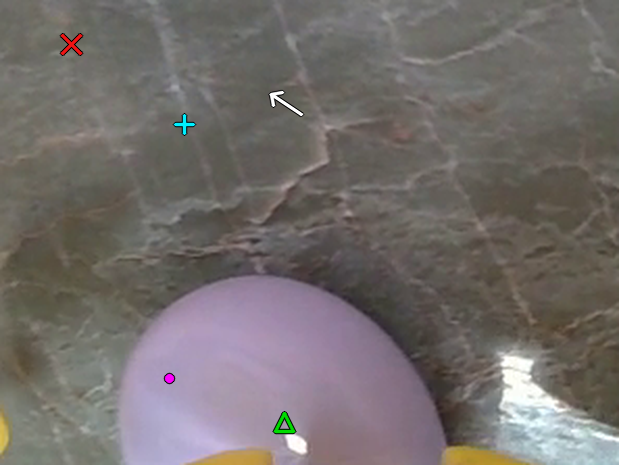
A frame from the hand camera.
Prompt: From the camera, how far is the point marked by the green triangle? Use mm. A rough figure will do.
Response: The distance between the camera and the point marked by the green triangle comes out to 102mm.

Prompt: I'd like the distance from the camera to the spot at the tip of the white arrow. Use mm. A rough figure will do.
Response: The picture puts the spot at the tip of the white arrow at a depth of 111mm.

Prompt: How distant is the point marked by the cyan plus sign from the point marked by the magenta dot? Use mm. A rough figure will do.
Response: Measured point to point, the point marked by the magenta dot and the point marked by the cyan plus sign are 37mm apart.

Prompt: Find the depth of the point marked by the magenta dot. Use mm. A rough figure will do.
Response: In camera coordinates, the point marked by the magenta dot has a depth of 112mm.

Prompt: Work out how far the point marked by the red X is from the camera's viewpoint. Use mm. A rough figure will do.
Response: The distance between the lens and the point marked by the red X is 128mm.

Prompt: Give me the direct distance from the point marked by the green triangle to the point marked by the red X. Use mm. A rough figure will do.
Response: Taking depth into account, the point marked by the green triangle and the point marked by the red X are 68mm apart.

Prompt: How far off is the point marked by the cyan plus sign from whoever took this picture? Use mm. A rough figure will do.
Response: Relative to the camera, the point marked by the cyan plus sign sits at a depth of 121mm.

